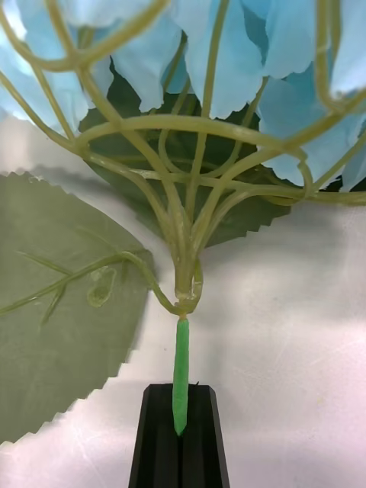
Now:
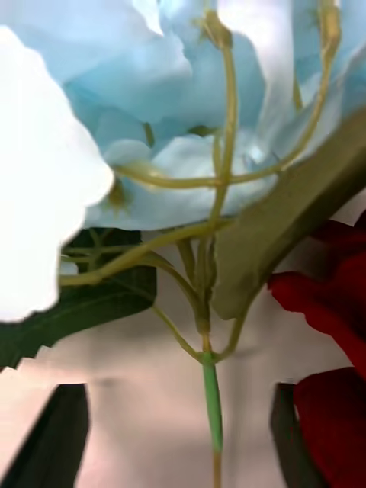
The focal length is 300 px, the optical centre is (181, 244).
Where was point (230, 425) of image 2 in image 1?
out of view
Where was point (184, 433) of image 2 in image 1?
out of view
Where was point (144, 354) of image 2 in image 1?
out of view
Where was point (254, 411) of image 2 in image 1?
out of view
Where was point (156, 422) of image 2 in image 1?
out of view
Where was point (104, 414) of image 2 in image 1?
out of view
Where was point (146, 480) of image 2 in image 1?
out of view
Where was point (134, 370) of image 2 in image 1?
out of view
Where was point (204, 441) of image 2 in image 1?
out of view
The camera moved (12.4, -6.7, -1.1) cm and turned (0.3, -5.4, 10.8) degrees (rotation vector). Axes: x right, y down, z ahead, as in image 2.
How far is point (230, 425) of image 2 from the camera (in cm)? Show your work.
Match in image 1: out of view, so can't triangulate
Estimated depth ≈ 11.1 cm
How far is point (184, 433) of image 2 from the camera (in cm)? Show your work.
Match in image 1: out of view, so can't triangulate
Estimated depth ≈ 11.1 cm
